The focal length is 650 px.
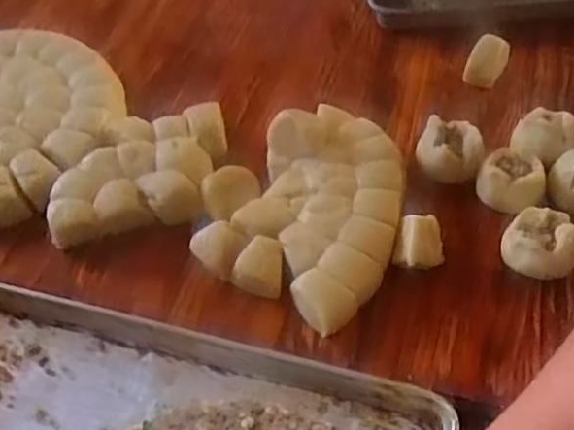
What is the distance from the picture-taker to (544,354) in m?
0.644

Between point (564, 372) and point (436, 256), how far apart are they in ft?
1.236

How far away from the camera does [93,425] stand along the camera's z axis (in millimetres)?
690

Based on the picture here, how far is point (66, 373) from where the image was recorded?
2.390 feet

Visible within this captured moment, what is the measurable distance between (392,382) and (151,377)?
10.22 inches

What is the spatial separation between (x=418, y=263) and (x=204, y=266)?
0.234 metres

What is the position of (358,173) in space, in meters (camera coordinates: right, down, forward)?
(0.083, -0.046, 0.742)

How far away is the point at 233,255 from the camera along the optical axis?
0.724 m

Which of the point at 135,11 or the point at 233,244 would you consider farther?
the point at 135,11

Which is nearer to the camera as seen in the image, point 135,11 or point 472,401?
point 472,401

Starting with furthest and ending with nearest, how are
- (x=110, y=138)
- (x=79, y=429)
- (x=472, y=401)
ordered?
(x=110, y=138) > (x=79, y=429) > (x=472, y=401)

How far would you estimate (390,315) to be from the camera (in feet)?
2.267

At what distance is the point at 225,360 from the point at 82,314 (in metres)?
0.167

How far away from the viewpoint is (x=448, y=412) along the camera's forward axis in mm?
601

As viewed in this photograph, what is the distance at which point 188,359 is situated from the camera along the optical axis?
2.336 ft

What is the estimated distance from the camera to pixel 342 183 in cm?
73.9

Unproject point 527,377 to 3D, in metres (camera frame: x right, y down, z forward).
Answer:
(0.245, 0.165, 0.631)

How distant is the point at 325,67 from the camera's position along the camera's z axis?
91.1cm

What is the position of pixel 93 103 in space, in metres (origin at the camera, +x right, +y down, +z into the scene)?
(-0.242, -0.140, 0.889)

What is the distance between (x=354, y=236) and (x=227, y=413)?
0.729ft

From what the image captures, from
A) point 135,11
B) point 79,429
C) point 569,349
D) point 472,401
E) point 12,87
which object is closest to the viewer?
point 569,349

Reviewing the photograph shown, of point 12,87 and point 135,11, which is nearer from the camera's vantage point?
point 12,87

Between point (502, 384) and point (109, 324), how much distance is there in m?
0.421
